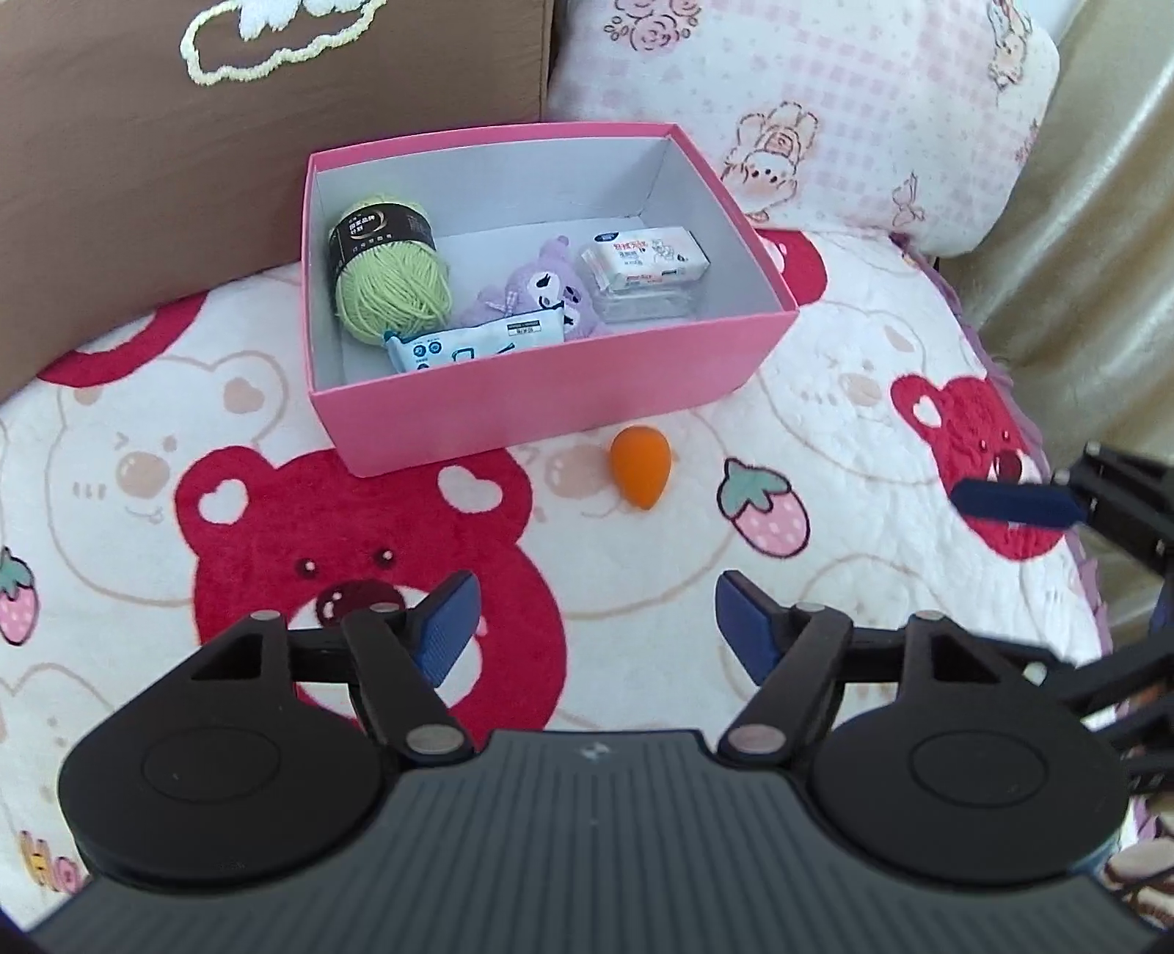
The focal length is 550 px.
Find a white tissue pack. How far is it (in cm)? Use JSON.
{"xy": [646, 257], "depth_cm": 38.0}
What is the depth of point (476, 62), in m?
0.31
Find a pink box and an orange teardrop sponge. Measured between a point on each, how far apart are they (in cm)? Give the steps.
Pink box: at (558, 412), depth ≈ 33.6 cm
Orange teardrop sponge: at (639, 468), depth ≈ 34.3 cm
Offset in the image plane ≈ 6.1 cm
Depth offset = 34.3 - 33.6 = 0.7 cm
Total distance = √(offset in the image plane² + depth offset²) = √(6.1² + 0.7²) = 6.1 cm
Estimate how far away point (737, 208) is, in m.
0.35
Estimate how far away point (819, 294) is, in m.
0.48
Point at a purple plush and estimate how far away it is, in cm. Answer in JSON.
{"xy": [547, 287], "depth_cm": 37.0}
